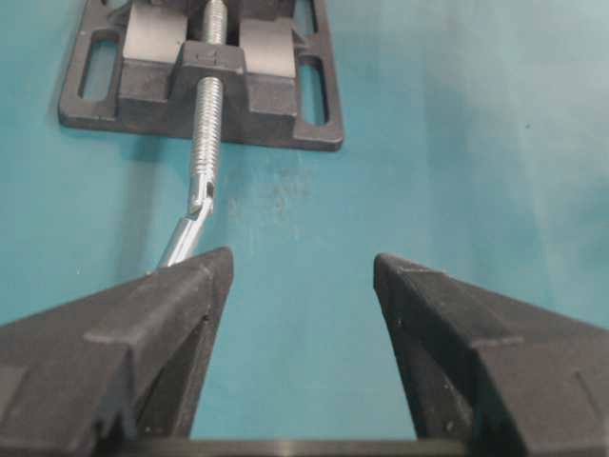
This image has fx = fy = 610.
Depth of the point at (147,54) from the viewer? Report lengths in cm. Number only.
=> 32.9
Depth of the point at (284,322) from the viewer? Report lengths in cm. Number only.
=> 28.1
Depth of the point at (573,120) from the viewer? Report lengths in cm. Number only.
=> 41.0
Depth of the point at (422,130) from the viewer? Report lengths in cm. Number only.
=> 37.5
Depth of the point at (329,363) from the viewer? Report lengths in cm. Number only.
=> 27.3
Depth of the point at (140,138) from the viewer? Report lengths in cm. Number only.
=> 32.8
